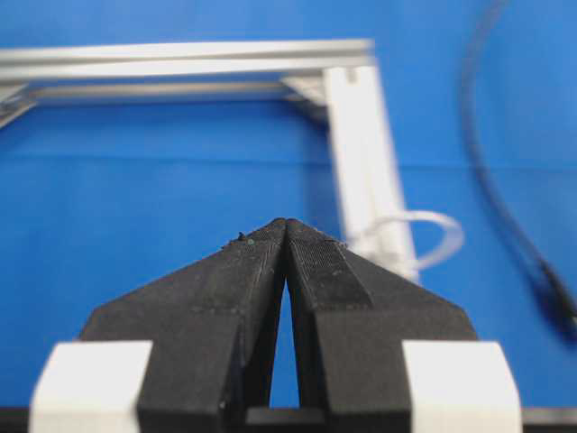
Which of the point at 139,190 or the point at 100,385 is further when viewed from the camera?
the point at 139,190

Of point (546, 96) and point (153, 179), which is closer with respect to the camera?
point (153, 179)

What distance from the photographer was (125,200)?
1.207 ft

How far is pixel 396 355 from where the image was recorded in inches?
2.67

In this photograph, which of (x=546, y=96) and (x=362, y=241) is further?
(x=546, y=96)

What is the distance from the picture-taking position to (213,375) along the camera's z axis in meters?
0.064

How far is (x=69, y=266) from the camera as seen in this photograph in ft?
1.122

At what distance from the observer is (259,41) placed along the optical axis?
45.3 centimetres

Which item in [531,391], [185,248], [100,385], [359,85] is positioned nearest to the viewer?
[100,385]

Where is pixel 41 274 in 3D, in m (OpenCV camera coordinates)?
(-0.140, 0.037, 0.339)

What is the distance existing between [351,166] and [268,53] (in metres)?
0.112

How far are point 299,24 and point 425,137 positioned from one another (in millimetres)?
146

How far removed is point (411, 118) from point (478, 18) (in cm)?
12.9

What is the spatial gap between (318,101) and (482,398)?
0.339m

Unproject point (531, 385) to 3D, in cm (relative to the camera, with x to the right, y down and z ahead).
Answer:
(13.5, 9.3, 30.5)

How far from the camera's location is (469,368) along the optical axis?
0.214 feet

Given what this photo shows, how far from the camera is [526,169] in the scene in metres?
0.383

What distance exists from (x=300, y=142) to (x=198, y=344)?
0.332m

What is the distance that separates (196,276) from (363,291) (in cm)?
2.8

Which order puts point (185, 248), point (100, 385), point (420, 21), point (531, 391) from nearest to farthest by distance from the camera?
1. point (100, 385)
2. point (531, 391)
3. point (185, 248)
4. point (420, 21)

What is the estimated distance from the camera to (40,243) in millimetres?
351

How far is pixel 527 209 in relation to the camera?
0.365 meters

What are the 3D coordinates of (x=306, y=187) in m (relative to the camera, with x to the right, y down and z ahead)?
(0.017, -0.016, 0.374)
